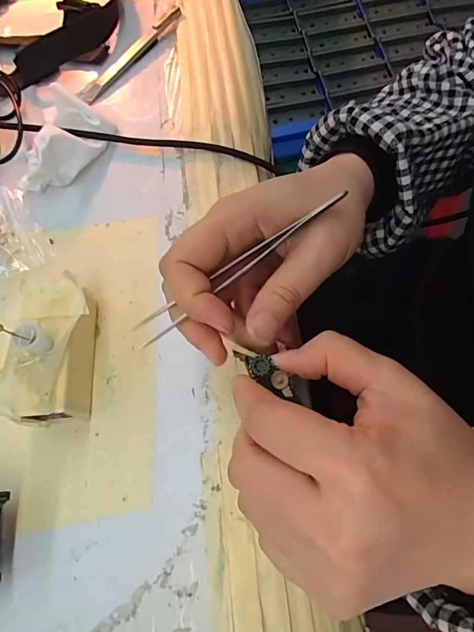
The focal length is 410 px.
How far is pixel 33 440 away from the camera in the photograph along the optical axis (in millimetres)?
259

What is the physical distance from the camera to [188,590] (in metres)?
0.222

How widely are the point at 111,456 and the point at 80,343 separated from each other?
6.8cm

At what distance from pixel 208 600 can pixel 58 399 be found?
0.425 feet

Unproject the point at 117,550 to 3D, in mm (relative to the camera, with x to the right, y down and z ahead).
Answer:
(-61, 123, 233)

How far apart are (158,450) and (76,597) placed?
0.078 metres

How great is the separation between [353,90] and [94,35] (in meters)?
0.343

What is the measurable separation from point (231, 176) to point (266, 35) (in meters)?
0.433

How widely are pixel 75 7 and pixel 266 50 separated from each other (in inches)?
12.12

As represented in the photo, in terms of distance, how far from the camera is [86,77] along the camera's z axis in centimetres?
37.9

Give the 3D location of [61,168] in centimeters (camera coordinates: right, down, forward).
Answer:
(-13.1, -11.4, 31.8)

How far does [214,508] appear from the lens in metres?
0.233

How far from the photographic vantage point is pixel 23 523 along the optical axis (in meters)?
0.243

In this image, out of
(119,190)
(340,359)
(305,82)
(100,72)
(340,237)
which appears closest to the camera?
(340,359)

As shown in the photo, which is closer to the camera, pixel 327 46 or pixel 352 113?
pixel 352 113

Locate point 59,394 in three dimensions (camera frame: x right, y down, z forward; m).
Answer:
(-0.094, 0.041, 0.234)

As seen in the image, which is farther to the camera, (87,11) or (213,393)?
(87,11)

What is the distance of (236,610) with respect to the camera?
0.213 m

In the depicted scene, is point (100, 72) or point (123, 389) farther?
point (100, 72)

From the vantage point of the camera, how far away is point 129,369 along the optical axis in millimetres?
268

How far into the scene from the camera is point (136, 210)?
0.310 metres

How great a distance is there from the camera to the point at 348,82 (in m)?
0.546

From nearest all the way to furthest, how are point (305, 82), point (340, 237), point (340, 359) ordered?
point (340, 359) < point (340, 237) < point (305, 82)
